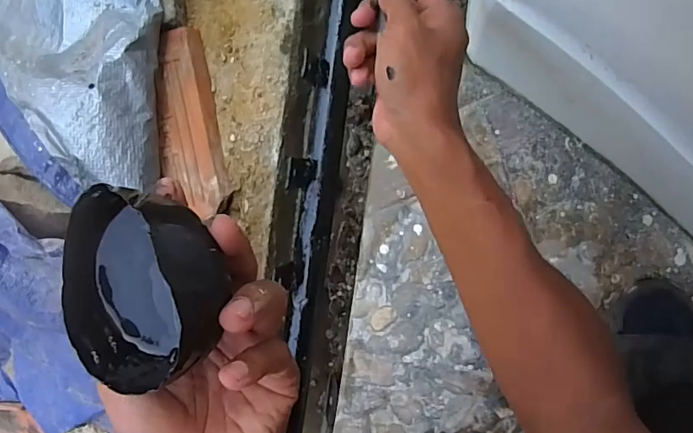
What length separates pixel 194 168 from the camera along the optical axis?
64.2 centimetres

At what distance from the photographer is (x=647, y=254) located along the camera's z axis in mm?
513

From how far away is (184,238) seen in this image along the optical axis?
20.3cm

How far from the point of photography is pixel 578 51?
1.131 ft

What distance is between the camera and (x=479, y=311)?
0.337 m

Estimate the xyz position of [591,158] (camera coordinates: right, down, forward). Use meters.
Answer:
(0.275, -0.067, 0.534)

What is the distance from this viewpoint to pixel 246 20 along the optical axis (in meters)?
0.655

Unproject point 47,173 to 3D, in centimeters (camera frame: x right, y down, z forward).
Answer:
(-36.7, -5.8, 56.3)

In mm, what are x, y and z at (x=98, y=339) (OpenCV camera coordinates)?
(-120, 59, 227)

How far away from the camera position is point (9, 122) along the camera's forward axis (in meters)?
0.564

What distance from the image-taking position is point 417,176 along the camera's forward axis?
0.320 meters

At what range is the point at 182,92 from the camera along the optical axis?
0.644 meters
